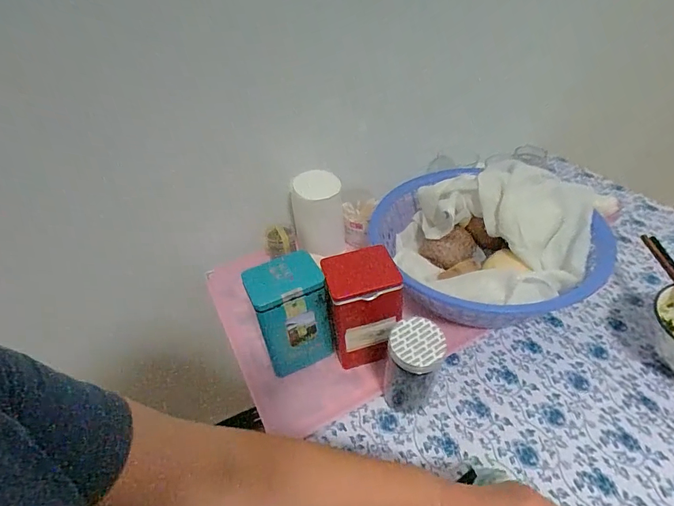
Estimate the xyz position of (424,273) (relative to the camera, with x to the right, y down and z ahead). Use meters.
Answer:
(0.133, 0.031, 0.598)

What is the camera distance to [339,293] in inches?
17.42

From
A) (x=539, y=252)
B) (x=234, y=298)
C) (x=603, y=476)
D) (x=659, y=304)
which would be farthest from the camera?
(x=234, y=298)

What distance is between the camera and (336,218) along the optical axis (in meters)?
0.642

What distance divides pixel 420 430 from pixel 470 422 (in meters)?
0.059

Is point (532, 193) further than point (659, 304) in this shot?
Yes

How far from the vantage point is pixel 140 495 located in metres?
0.277

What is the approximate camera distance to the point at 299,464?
316 mm

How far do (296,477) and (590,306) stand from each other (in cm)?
48.0

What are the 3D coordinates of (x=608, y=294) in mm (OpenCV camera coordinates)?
(399, 62, 579)

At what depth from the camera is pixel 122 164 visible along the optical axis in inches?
24.07

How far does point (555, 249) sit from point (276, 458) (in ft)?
1.511

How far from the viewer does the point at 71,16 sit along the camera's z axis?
1.102 feet

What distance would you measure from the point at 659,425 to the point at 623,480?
0.088 metres

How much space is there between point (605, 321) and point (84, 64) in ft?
2.348

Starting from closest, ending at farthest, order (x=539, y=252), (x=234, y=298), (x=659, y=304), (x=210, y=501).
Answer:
(x=210, y=501) → (x=659, y=304) → (x=539, y=252) → (x=234, y=298)

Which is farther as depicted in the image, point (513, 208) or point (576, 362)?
point (513, 208)

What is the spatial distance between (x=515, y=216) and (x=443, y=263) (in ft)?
0.395

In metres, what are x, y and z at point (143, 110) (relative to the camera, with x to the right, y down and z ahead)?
(-0.252, -0.185, 0.514)

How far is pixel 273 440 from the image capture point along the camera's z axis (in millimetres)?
327

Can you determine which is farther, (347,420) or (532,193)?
(532,193)

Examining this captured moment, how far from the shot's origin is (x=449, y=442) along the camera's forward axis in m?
0.438

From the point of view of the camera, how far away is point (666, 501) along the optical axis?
0.381 m
